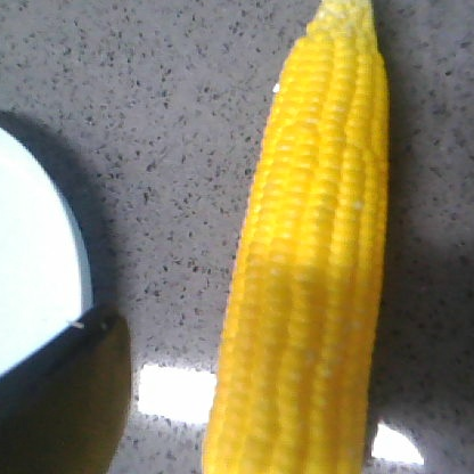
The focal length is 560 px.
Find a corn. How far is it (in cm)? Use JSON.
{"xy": [289, 408], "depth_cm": 15.6}
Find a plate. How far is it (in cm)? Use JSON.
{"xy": [13, 275], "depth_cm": 23.8}
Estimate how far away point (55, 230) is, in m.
0.22
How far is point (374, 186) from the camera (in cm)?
17.8
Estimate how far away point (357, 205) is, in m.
0.17
